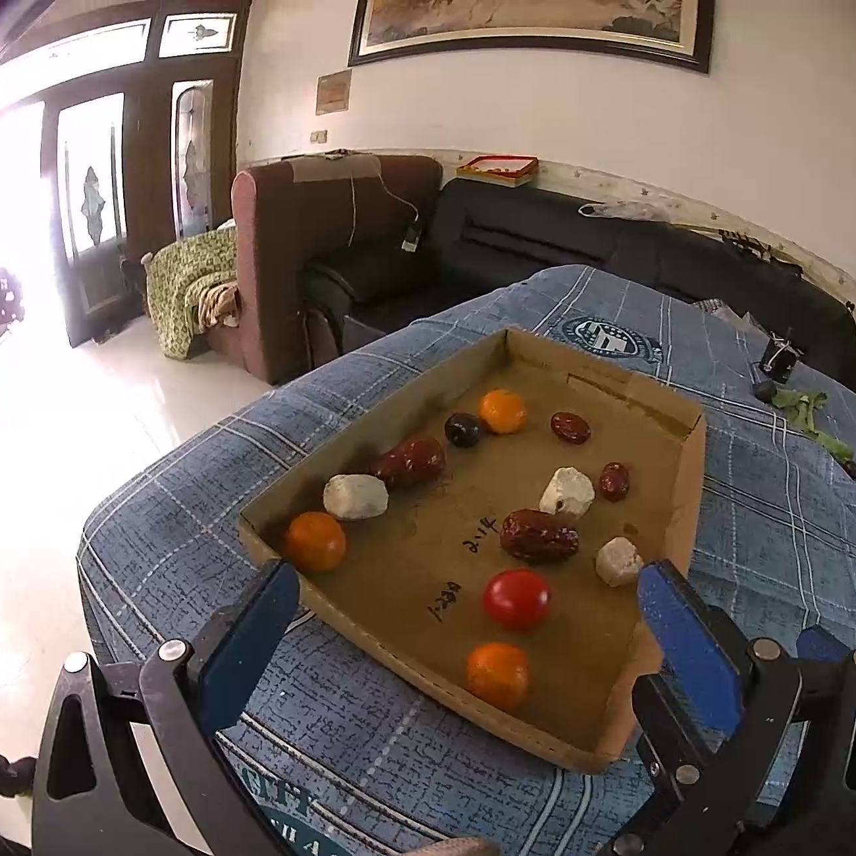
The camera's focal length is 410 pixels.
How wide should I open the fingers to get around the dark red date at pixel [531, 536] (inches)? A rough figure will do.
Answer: 1
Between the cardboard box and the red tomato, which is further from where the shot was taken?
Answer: cardboard box
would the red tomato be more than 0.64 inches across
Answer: yes
